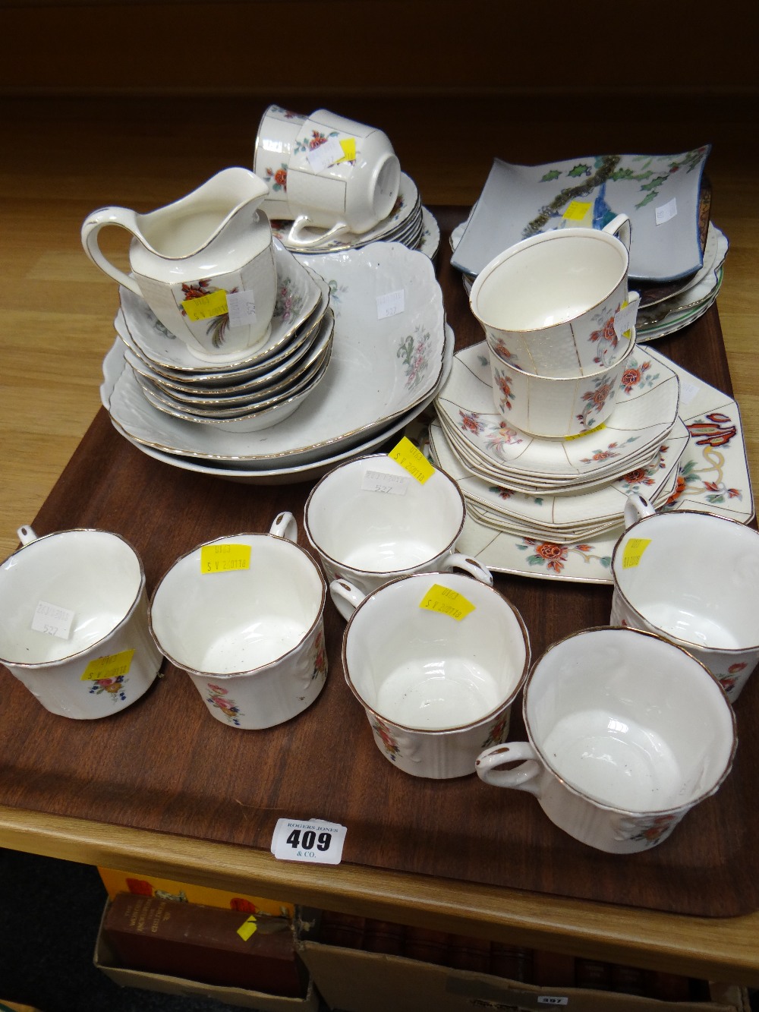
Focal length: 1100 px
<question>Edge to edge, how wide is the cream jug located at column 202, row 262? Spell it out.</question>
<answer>One hundred twelve millimetres</answer>
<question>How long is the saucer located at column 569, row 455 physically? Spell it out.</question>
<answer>One hundred twenty-eight millimetres</answer>
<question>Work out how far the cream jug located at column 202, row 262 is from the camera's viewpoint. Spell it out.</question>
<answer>Five hundred seventy-nine millimetres</answer>
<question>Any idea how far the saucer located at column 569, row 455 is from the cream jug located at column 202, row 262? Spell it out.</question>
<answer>Two hundred twenty-three millimetres</answer>
